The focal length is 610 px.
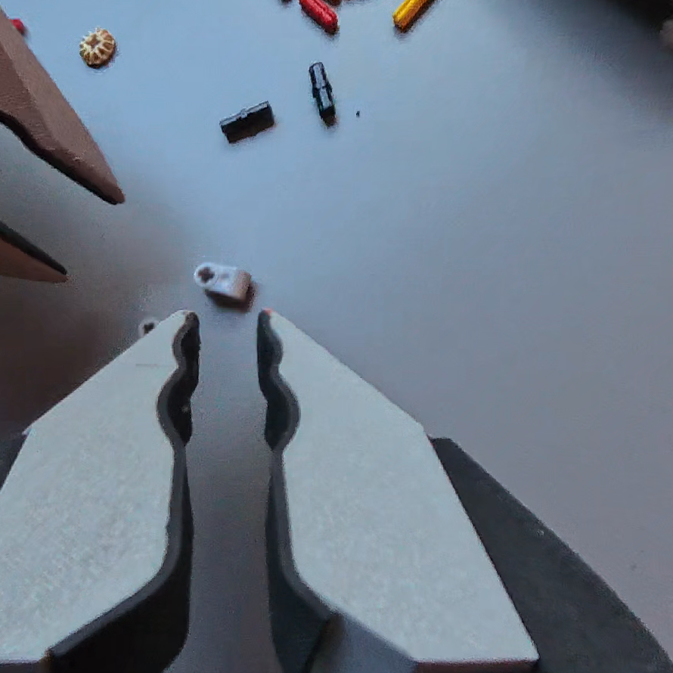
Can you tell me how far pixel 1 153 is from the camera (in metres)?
0.203

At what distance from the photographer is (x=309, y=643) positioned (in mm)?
70

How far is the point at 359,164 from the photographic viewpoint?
18.0 centimetres

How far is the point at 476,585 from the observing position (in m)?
0.075

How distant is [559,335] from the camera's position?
0.160 m

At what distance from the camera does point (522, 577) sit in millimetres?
77

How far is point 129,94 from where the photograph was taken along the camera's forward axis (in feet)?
0.655

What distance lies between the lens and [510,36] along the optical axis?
0.183m

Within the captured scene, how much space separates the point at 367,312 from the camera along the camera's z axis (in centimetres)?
16.9

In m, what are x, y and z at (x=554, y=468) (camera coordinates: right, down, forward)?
(0.049, 0.032, 0.153)
